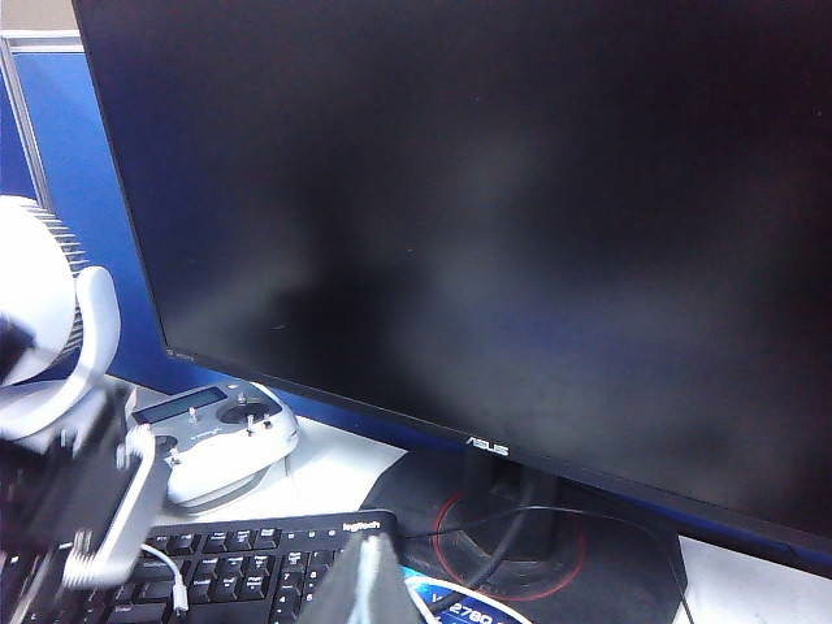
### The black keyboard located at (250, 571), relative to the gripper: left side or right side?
Left.

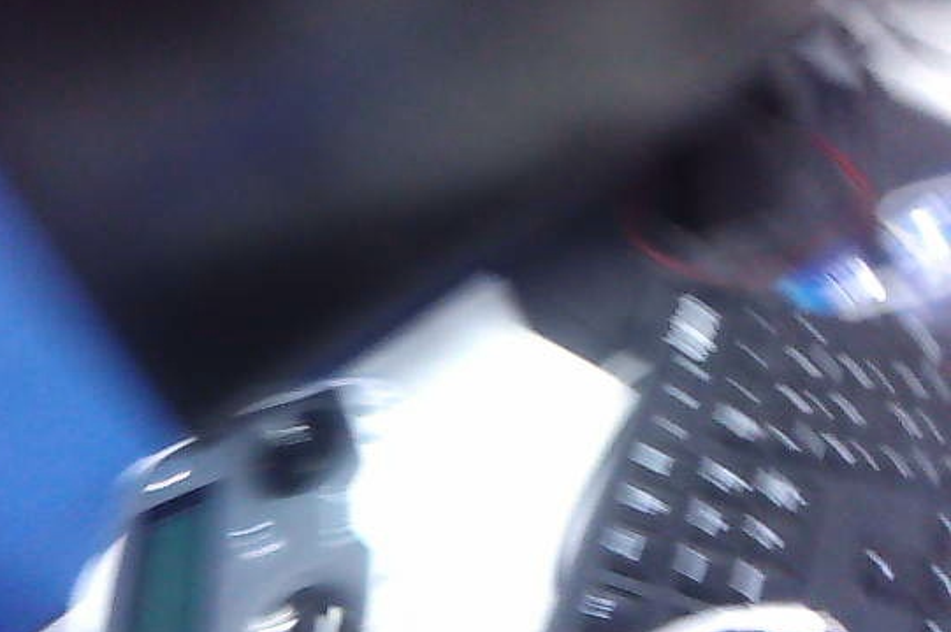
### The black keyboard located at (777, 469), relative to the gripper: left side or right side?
Right.

